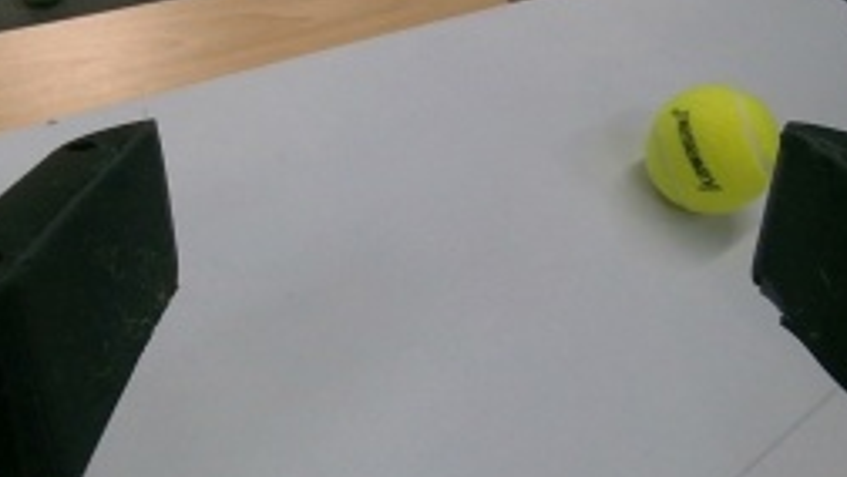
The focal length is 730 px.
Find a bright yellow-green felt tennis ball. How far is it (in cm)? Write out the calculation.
Pixel: (714, 132)
Opposite edges: (696, 208), (727, 84)
Size in pixels = sqrt((727 - 696)**2 + (208 - 84)**2) = 128 px
Physical size ~ 6.3 cm
Depth = focal length * physical size / size in pixels = 730 * 6.3 / 128 = 35.9 cm
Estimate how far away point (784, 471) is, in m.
0.304
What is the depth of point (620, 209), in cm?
38.5
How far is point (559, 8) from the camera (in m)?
0.507
